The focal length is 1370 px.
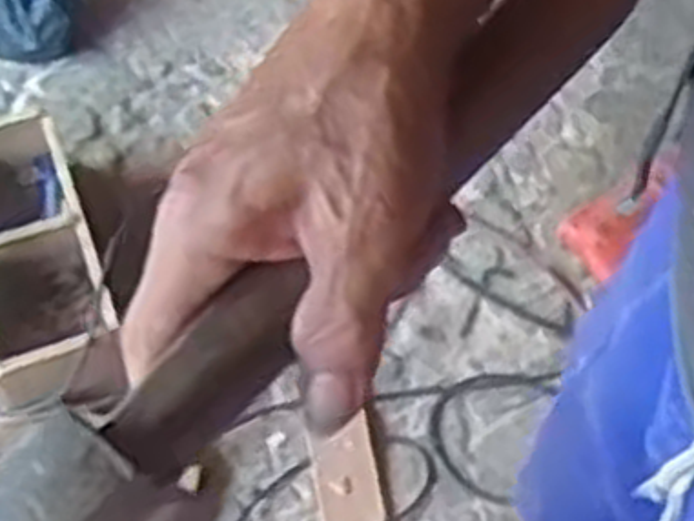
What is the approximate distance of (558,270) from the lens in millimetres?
1405

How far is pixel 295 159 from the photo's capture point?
37.7cm

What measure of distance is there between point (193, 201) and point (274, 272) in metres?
0.031

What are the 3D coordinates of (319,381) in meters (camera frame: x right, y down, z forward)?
(-0.008, 0.035, 0.398)

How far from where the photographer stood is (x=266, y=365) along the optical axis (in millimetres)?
405

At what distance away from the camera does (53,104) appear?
1557 millimetres

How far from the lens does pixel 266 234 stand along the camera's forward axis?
1.273 feet

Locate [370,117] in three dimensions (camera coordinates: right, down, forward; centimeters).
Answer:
(0.7, -3.9, 37.6)

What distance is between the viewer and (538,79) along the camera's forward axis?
0.441 m

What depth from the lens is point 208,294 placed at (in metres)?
0.394

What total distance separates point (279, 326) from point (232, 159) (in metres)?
0.052

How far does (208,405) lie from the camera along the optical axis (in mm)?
392

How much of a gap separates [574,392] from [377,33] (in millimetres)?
397

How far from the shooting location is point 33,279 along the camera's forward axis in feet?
4.496

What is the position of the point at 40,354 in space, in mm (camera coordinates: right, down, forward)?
(-281, 86, 1276)
